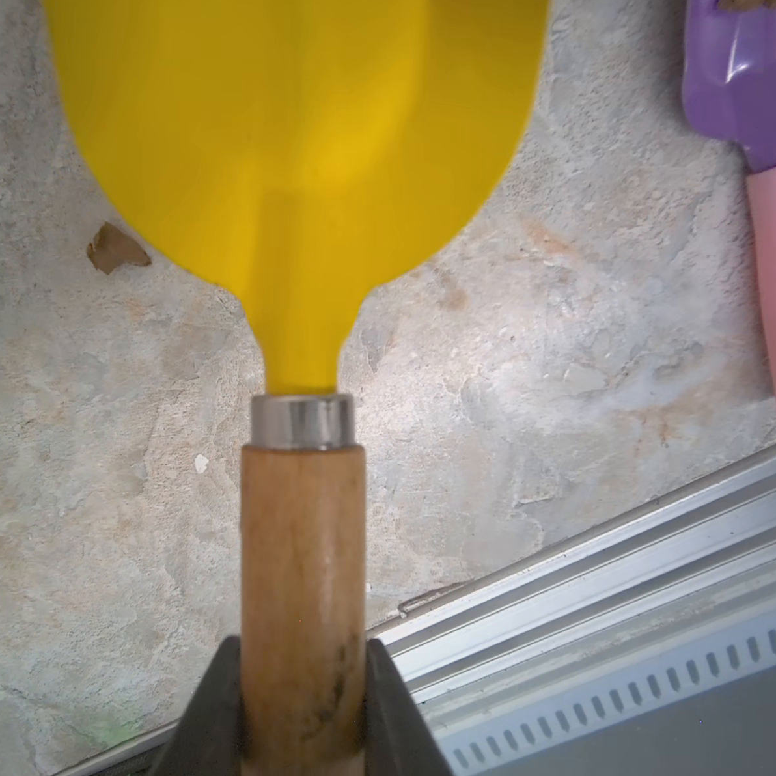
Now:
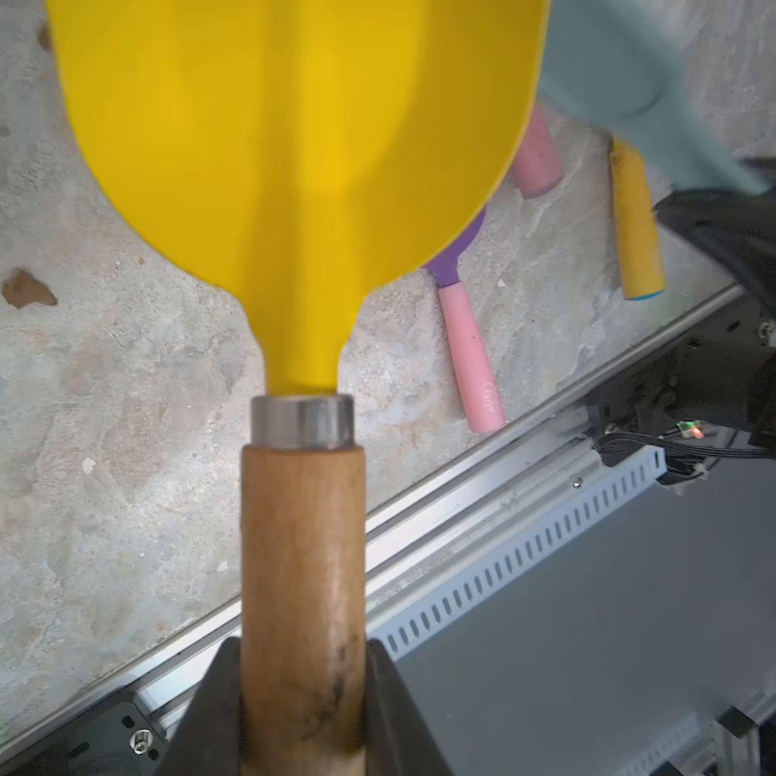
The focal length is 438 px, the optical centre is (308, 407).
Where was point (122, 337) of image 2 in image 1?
[231, 301]
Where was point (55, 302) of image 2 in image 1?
[148, 261]
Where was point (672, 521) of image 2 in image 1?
out of view
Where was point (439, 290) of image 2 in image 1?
[750, 178]
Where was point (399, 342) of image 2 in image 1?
[654, 279]
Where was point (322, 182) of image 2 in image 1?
moved
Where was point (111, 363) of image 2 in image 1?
[219, 337]
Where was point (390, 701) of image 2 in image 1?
on the gripper
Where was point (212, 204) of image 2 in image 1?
moved
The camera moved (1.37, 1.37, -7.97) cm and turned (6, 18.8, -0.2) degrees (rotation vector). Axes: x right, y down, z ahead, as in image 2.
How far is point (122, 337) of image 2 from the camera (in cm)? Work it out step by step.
Match in image 1: (231, 301)
Lens distortion: small
With the camera's turn undone = (231, 301) rotated by (-6, -18.8, 0.2) degrees = (71, 339)
Shift in x = 71 − 122 = -51 px
Pixels from centre = 71 − 308 = -237 px
Depth = (focal length × move right − pixels from centre × move ahead) / shift = (438 × 1.37 − (-237) × (-7.97)) / (-51) = (600.06 − 1888.89) / (-51) = -1288.83 / (-51) = 25.3 cm
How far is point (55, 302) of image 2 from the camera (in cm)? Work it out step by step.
Match in image 1: (148, 261)
Lens distortion: small, but non-square pixels can throw off triangulation
Estimated depth ≈ 23.4 cm
